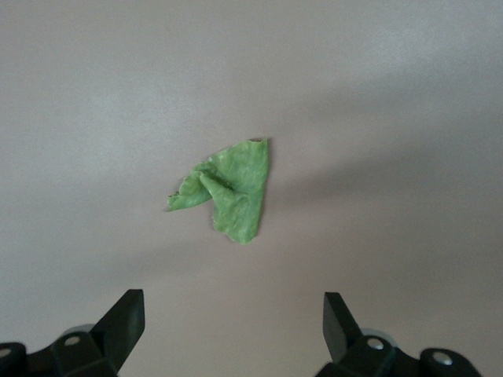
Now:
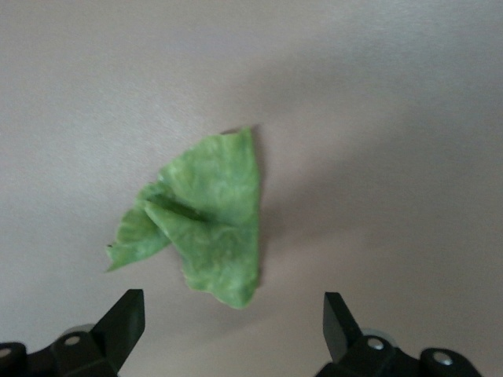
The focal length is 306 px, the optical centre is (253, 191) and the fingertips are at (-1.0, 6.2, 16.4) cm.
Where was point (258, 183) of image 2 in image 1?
[266, 171]
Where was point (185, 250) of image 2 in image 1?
[219, 204]
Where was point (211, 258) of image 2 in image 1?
[232, 211]
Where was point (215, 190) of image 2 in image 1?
[242, 171]
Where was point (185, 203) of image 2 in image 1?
[222, 176]
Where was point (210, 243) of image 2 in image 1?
[233, 202]
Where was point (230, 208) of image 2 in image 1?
[248, 183]
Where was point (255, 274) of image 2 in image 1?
[255, 225]
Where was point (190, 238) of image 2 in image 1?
[223, 197]
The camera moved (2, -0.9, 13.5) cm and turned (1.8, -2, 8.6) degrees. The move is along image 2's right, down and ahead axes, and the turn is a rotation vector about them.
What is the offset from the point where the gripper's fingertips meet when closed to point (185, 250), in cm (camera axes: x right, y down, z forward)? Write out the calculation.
In image 1: (219, 204)
Lens distortion: small
Without the rotation = (219, 204) rotated by (-1.8, 2, -8.6) degrees = (233, 218)
Disparity in x = 233 - 185 = 48 px
Pixels from centre = 233 - 253 = -20 px
Depth = (focal length * move right - pixels from centre * move ahead) / disparity = (306 * 2 - (-20) * 13.5) / 48 = (612 - (-270)) / 48 = 882 / 48 = 18.4 cm
Right of the camera = (x - centre x) * depth / focal length = (185 - 253) * 18.4 / 306 = -4.1 cm
Down from the camera = (y - centre y) * depth / focal length = (250 - 191) * 18.4 / 306 = 3.5 cm
Offset = (right, down, depth) - fingertips = (-4.1, 3.5, 18.4) - (-1.0, 6.2, 16.4) = (-3.1, -2.7, 2.0) cm
Between the fingers? no
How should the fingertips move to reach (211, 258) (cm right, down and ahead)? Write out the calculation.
In image 1: (232, 211)
Lens distortion: small
Without the rotation = (232, 211) rotated by (-1.8, 2, -8.6) degrees = (247, 223)
Disparity in x = 247 - 211 = 36 px
Pixels from centre = 247 - 253 = -6 px
Depth = (focal length * move right - pixels from centre * move ahead) / disparity = (306 * 2 - (-6) * 13.5) / 36 = (612 - (-81)) / 36 = 693 / 36 = 19.2 cm
Right of the camera = (x - centre x) * depth / focal length = (211 - 253) * 19.2 / 306 = -2.6 cm
Down from the camera = (y - centre y) * depth / focal length = (258 - 191) * 19.2 / 306 = 4.2 cm
Offset = (right, down, depth) - fingertips = (-2.6, 4.2, 19.2) - (-1.0, 6.2, 16.4) = (-1.6, -2.0, 2.8) cm
Between the fingers? no
